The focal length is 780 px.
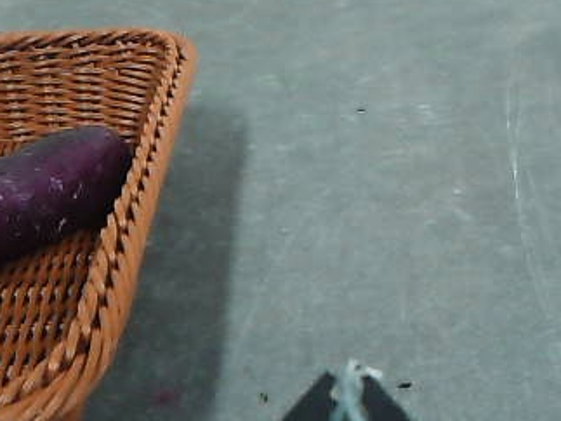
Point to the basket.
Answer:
(46, 345)

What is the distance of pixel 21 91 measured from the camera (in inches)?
17.26

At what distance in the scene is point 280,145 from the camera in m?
0.462

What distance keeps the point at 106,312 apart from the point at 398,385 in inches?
4.56

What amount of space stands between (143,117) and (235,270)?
0.117 metres

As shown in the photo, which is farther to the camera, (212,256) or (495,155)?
(495,155)

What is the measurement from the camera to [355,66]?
1.826 feet

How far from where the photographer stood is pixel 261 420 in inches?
11.17

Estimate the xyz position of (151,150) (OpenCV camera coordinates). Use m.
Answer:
(-0.052, -0.024, 0.329)

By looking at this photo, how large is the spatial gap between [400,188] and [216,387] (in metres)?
0.164

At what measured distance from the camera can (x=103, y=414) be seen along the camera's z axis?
291mm

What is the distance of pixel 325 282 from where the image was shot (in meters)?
0.350

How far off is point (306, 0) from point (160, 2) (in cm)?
12.6

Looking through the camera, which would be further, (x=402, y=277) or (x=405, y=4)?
(x=405, y=4)

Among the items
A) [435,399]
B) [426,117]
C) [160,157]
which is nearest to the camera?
[435,399]

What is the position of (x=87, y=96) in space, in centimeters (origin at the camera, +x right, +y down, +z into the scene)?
(-10.3, -6.1, 43.8)

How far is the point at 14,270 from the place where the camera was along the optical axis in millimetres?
350

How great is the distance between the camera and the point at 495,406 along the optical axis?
28.0 centimetres
